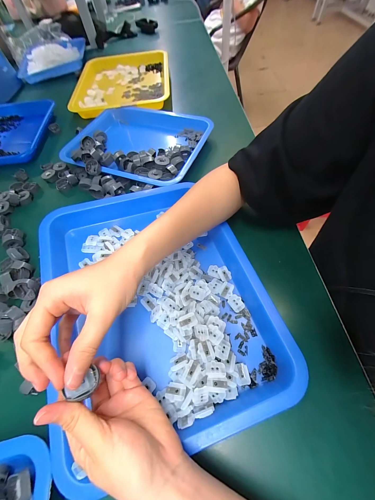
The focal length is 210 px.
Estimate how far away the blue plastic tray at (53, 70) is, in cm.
76.0
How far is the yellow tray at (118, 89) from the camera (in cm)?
60.5
